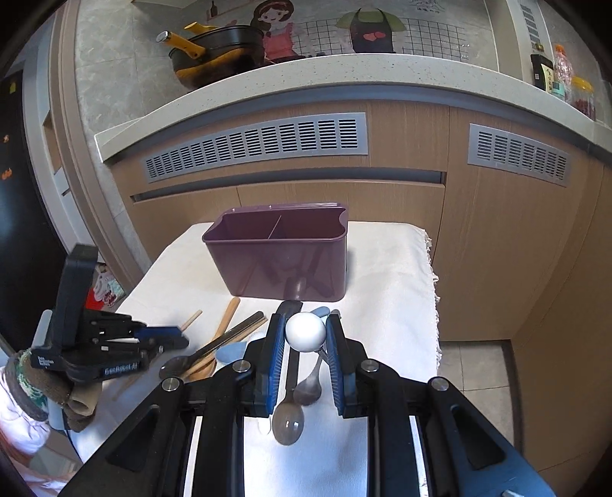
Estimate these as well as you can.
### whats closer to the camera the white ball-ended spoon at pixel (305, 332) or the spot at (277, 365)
The spot at (277, 365).

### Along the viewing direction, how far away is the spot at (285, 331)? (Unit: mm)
About 112 mm.

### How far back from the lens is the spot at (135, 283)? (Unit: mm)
About 714 mm.

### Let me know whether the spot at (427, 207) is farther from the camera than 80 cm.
No.

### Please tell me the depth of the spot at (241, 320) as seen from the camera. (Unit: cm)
About 31.3 cm.

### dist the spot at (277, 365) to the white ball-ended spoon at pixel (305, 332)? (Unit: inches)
About 1.0 in.

